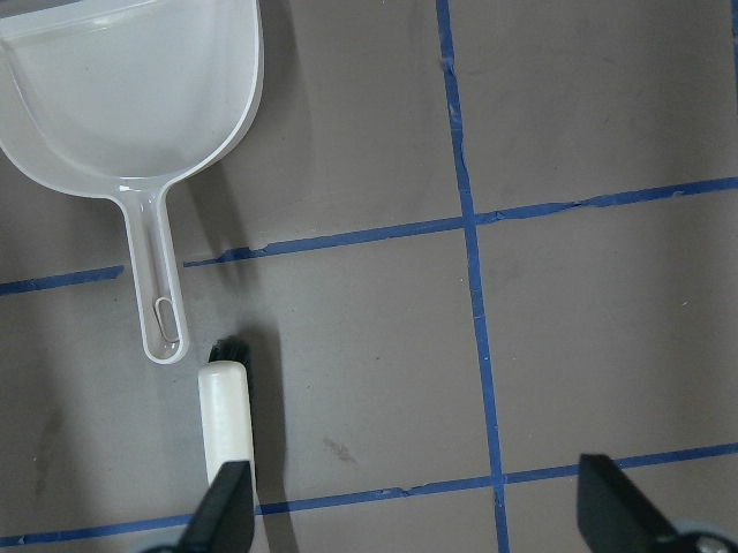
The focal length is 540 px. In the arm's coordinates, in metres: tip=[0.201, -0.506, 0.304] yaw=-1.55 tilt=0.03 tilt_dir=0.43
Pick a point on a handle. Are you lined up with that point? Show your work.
Handle: pixel (165, 334)
Spot straight below the gripper: (390, 311)
Error right in the picture ≈ -0.167 m
Error up in the picture ≈ -0.002 m
Picture right, in the arm's axes = (cos(yaw), sin(yaw)) = (cos(-1.55), sin(-1.55)) = (0.021, -1.000)
Picture up, in the arm's axes = (-sin(yaw), cos(yaw)) = (1.000, 0.021)
Move = error right × picture right + error up × picture up = -0.167 × (0.021, -1.000) + (-0.002) × (1.000, 0.021) = (-0.006, 0.167) m
Target = tip + move = (0.201, -0.506) + (-0.006, 0.167) = (0.195, -0.339) m
Distance to move = √((-0.006)² + 0.167²) = 0.167 m
Lined up (within 0.02 m)? 0.167 ≥ 0.02, so no
